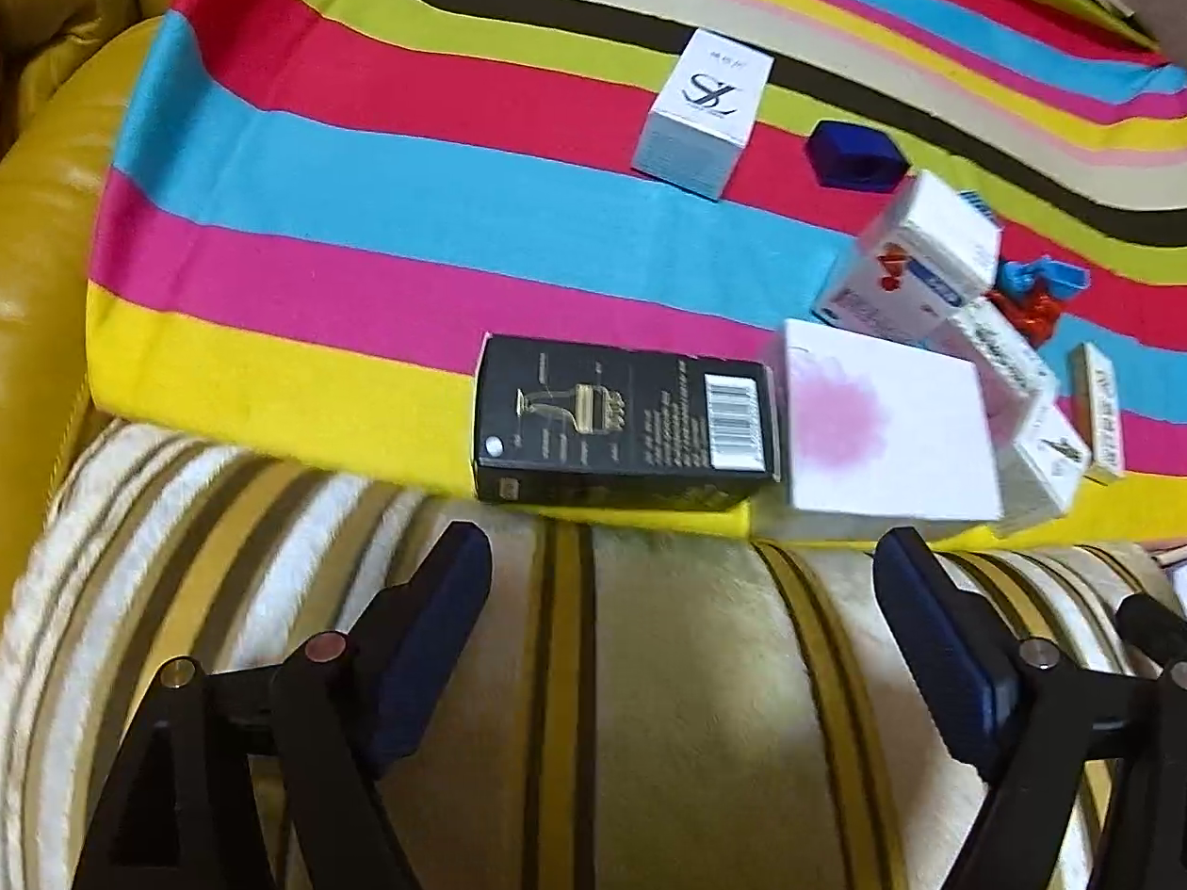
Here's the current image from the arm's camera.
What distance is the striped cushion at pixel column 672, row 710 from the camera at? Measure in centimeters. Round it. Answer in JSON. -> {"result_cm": 11}
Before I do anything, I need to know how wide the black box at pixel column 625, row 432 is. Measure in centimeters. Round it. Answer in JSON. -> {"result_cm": 4}
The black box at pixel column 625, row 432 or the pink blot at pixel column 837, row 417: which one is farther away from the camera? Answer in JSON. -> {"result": "pink blot"}
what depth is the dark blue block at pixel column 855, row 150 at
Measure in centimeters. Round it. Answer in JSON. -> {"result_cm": 26}
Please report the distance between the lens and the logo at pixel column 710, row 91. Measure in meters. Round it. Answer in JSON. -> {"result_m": 0.23}
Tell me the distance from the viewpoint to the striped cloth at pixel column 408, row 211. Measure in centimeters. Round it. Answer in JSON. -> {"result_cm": 20}
